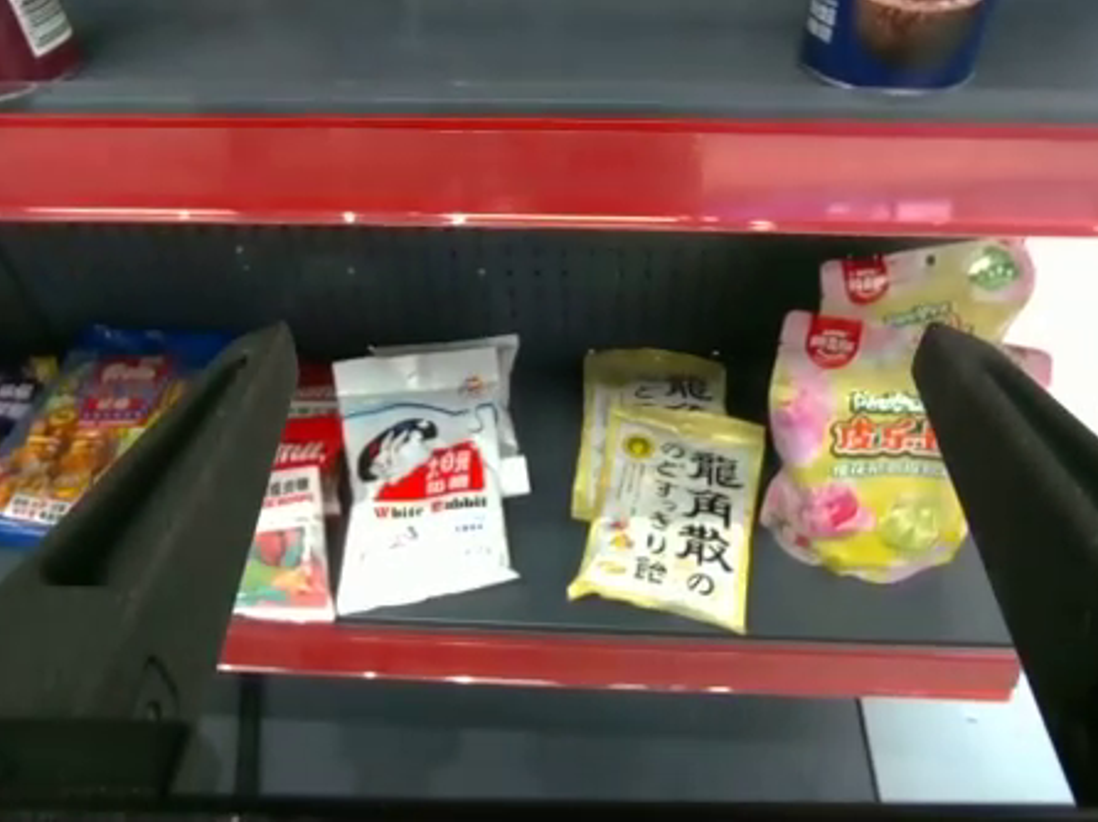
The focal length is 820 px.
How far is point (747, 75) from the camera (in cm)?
32.4
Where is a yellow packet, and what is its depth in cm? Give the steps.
Position in the image: (665, 562)
Endpoints: (602, 498), (749, 527)
Size in pixels = √((749 - 602)² + (527 - 498)²) = 150 px
True size ≈ 11.8 cm
Depth = focal length · true size / size in pixels = 820 · 11.8 / 150 = 64.5 cm
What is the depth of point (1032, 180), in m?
0.303
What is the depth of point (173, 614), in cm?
8.5
